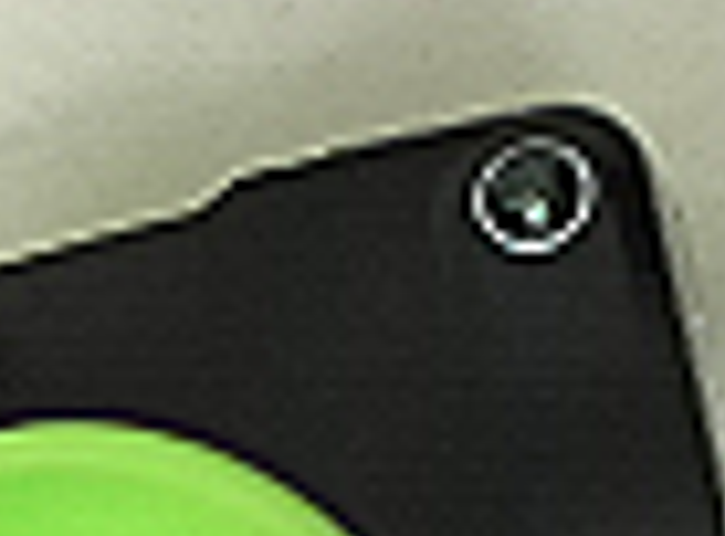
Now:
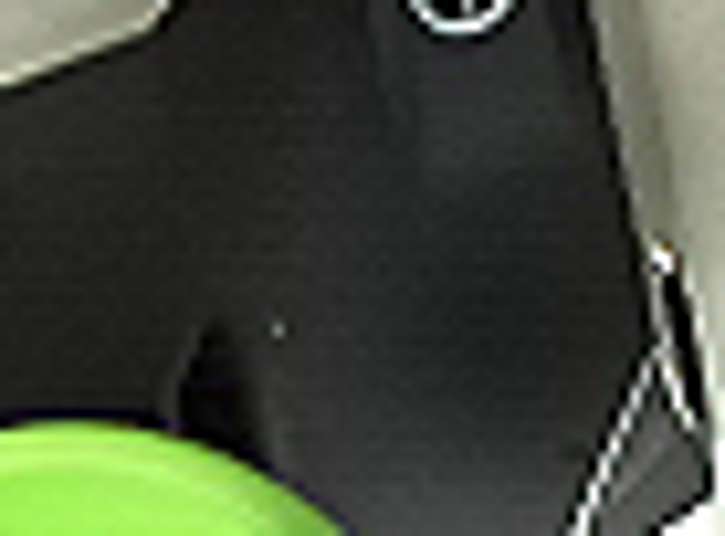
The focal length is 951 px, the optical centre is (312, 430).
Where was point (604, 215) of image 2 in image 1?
[681, 445]
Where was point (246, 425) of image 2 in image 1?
out of view
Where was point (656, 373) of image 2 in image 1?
out of view
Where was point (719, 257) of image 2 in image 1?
out of view
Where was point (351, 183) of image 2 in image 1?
[407, 388]
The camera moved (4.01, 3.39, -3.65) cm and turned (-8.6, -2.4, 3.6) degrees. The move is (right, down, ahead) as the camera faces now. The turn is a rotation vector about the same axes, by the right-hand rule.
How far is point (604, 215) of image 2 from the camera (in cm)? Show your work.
Match in image 1: (681, 445)
Lens distortion: small
With the camera's turn undone = (681, 445) rotated by (8.6, 2.4, -3.6) degrees = (728, 275)
Parallax in x = 728 - 604 = 124 px
Pixels from centre = 728 - 312 = 416 px
Depth = (focal length × move right - pixels from centre × move ahead) / parallax = (951 × 4.01 - 416 × (-3.65)) / 124 = (3813.51 - (-1518.4)) / 124 = 5331.91 / 124 = 43.0 cm
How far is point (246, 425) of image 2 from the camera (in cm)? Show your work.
Match in image 1: out of view, so can't triangulate
Depth ≈ 48.1 cm
